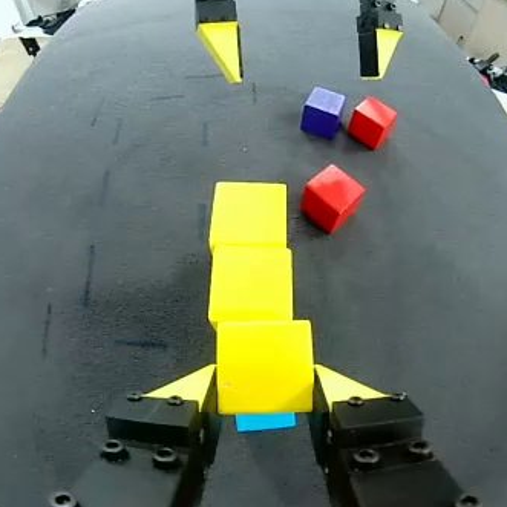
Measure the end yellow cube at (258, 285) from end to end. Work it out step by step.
Real size ≈ 3.0 cm
Opposite edges: (210, 285), (291, 285)
Size in pixels = 291 − 210 = 81 px
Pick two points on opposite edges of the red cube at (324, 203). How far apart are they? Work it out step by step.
Real size ≈ 4.0 cm
Opposite edges: (310, 218), (350, 178)
Size in pixels = √((350 − 310)² + (218 − 178)²) = 57 px
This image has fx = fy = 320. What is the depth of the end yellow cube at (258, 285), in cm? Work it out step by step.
Distance = focal length × real size ÷ size in pixels = 320 × 3.0 ÷ 81 = 11.9 cm
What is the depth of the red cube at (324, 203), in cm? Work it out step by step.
Distance = focal length × real size ÷ size in pixels = 320 × 4.0 ÷ 57 = 22.5 cm
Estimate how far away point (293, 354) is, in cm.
10.3
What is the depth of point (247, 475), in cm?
15.9
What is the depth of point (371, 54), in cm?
17.3
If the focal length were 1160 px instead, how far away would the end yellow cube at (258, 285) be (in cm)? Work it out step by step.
Distance = focal length × real size ÷ size in pixels = 1160 × 3.0 ÷ 81 = 43.0 cm
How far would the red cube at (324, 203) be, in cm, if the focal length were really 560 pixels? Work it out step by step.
Distance = focal length × real size ÷ size in pixels = 560 × 4.0 ÷ 57 = 39.3 cm
